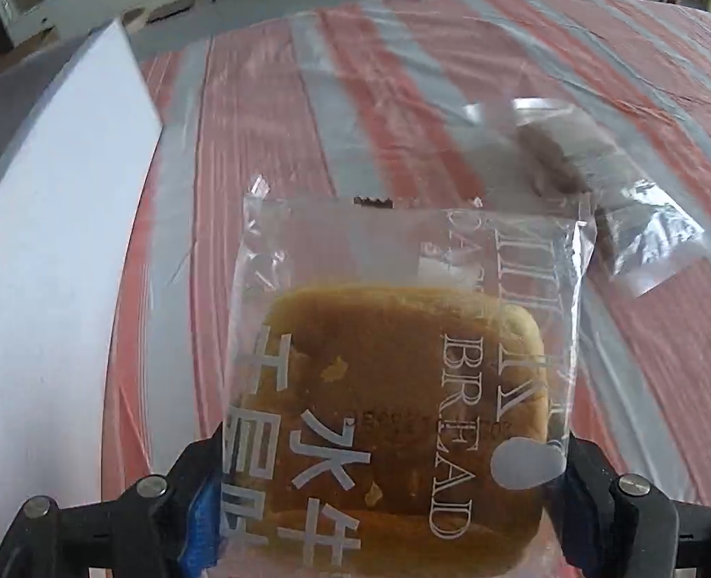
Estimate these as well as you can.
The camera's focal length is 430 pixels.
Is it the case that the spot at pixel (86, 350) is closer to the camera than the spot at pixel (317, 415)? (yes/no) No.
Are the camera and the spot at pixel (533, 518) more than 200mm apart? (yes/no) No.
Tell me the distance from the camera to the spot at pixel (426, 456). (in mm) It's 81mm away.
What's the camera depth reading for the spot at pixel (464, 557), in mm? Approximately 75mm.
